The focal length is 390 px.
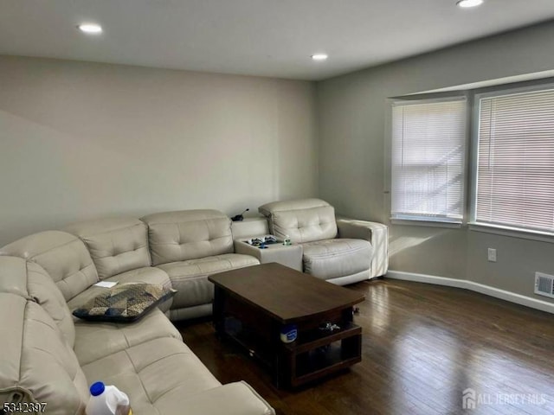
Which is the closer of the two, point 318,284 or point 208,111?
point 318,284

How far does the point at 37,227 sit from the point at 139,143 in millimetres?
1268

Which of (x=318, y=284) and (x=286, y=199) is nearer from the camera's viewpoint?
(x=318, y=284)

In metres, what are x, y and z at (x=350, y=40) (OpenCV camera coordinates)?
(0.63, -1.43, 3.35)

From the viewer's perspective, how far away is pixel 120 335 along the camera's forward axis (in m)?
2.12

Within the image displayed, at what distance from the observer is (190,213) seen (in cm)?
405

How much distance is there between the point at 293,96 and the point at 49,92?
2787 millimetres

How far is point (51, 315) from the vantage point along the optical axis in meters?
1.89

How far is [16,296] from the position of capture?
5.45 feet

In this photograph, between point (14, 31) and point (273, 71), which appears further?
point (273, 71)

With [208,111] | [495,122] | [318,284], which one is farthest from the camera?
[208,111]

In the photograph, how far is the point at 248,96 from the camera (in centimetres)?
477

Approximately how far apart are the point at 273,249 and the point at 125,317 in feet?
5.71

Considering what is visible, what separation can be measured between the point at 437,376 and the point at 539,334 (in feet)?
3.83

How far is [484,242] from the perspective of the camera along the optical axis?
393cm

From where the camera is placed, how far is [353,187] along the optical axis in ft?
16.2

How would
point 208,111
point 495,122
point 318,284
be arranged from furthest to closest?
point 208,111 → point 495,122 → point 318,284

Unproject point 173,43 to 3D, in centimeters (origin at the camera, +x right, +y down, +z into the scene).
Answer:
(-87, -138, 330)

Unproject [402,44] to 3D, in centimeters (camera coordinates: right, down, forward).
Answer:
(114, -148, 355)

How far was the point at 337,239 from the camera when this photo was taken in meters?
4.46

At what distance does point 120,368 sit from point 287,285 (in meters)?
1.28

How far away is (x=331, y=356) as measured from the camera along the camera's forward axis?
8.82 feet

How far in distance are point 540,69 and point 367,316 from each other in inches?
97.3
